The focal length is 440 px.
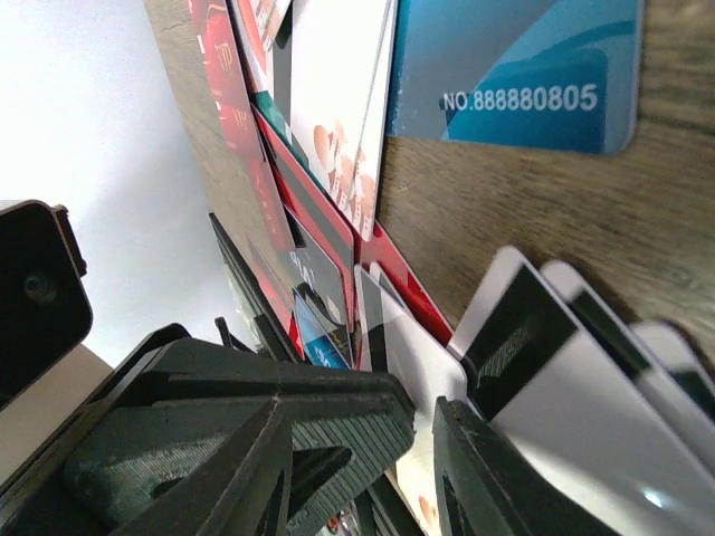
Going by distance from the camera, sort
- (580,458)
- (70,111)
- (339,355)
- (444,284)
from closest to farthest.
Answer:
(580,458)
(444,284)
(339,355)
(70,111)

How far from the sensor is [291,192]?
0.16 metres

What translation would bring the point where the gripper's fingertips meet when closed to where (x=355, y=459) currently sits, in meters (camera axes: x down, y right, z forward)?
(0.014, -0.001, 0.014)

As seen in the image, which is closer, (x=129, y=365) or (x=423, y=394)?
(x=423, y=394)

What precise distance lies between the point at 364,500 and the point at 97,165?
0.43 meters

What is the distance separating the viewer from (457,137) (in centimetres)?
7.1

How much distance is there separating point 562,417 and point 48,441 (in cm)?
12.7

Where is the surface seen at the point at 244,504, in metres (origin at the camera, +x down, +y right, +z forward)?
(0.034, -0.016, 0.063)

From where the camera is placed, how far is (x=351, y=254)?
0.427ft

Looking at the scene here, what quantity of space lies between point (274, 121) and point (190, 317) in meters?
0.51

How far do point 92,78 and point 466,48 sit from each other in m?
0.48

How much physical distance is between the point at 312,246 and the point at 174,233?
16.89 inches

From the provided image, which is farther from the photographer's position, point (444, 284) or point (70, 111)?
point (70, 111)

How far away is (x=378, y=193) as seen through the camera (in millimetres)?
103

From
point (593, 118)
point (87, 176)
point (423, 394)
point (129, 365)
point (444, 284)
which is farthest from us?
point (87, 176)

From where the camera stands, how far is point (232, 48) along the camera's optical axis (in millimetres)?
160

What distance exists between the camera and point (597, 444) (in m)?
0.07

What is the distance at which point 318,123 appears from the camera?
0.11m

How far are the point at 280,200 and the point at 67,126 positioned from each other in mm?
382

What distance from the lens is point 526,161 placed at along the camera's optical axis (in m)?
0.06

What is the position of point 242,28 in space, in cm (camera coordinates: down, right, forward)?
(-8.0, -3.8, 14.5)

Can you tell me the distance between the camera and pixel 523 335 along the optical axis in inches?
2.84

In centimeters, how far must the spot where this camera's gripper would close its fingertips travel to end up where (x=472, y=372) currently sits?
2.6

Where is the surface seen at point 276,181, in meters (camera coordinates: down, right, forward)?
(-0.035, -0.032, 0.178)

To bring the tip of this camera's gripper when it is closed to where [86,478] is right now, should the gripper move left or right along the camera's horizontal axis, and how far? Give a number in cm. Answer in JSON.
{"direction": "left", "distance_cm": 6.4}

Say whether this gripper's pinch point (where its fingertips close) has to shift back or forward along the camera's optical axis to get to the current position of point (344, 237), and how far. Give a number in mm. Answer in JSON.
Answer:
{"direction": "forward", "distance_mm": 35}

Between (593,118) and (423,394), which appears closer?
(593,118)
